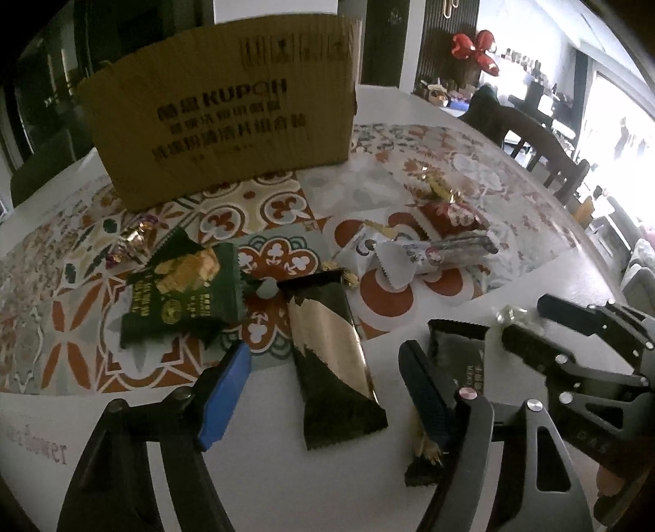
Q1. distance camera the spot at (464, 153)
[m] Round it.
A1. Somewhere near 0.28 m.

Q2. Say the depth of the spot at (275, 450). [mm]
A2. About 97 mm.

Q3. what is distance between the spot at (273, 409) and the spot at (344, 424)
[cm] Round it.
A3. 3 cm

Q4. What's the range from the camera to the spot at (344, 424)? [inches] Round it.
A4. Close to 4 in.

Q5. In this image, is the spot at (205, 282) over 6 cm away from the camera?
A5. yes

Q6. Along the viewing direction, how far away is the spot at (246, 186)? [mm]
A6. Depth: 210 mm.

